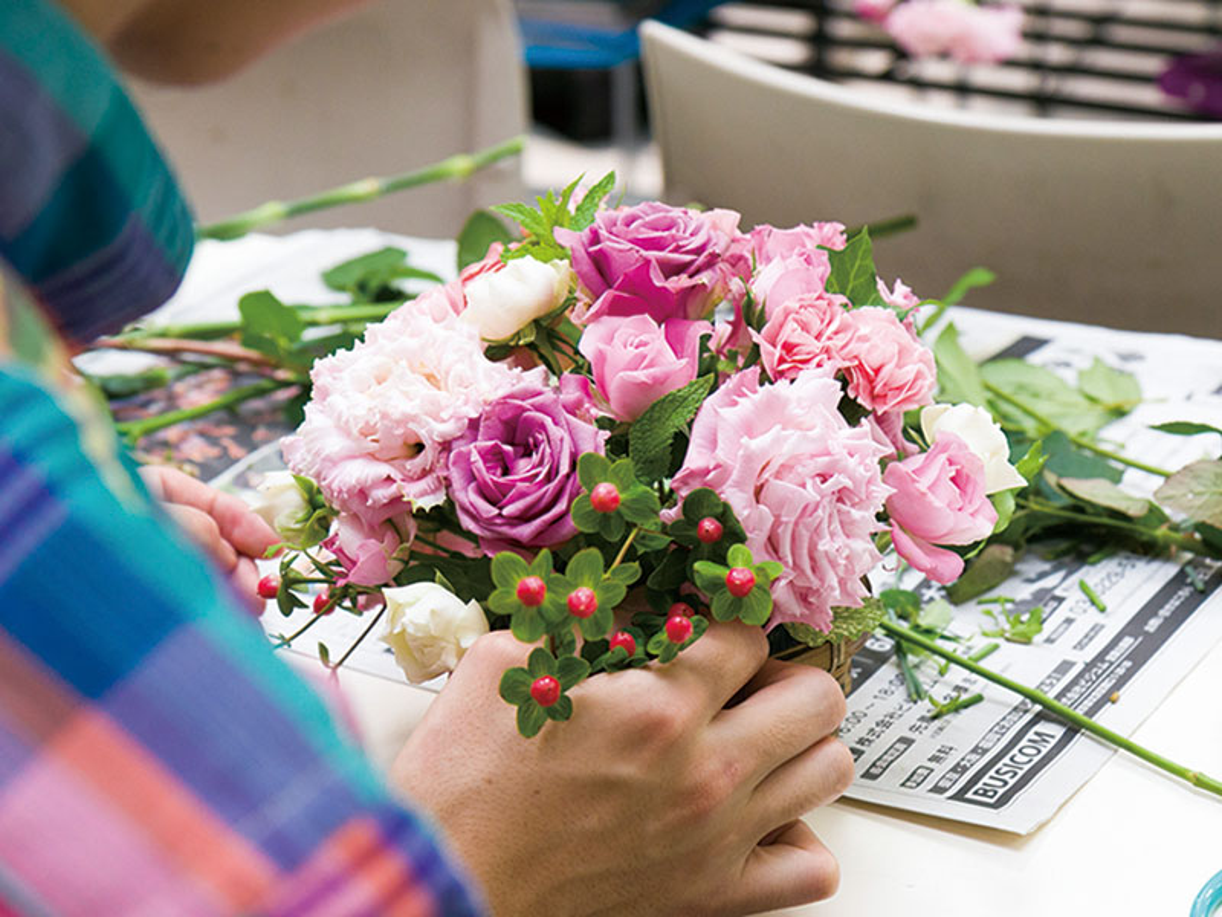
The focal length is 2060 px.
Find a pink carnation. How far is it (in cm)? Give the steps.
Position in the image: (793, 485)
Edge pixels: (741, 375), (848, 604)
Apparent size = √((848 - 741)² + (604 - 375)²) = 253 px
Real size ≈ 7.8 cm
Distance = focal length · real size / apparent size = 2060 · 7.8 / 253 = 63.5 cm
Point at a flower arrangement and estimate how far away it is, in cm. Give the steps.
Position in the image: (631, 445)
Edge pixels: (271, 494), (979, 408)
Apparent size = √((979 - 271)² + (494 - 408)²) = 713 px
Real size ≈ 22.7 cm
Distance = focal length · real size / apparent size = 2060 · 22.7 / 713 = 65.6 cm
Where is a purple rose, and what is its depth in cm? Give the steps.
Position in the image: (656, 262)
Edge pixels: (573, 268), (746, 254)
Apparent size = √((746 - 573)² + (268 - 254)²) = 174 px
Real size ≈ 5.6 cm
Distance = focal length · real size / apparent size = 2060 · 5.6 / 174 = 66.3 cm
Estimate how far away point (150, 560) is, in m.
0.442
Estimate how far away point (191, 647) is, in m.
0.441
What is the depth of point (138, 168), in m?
0.688
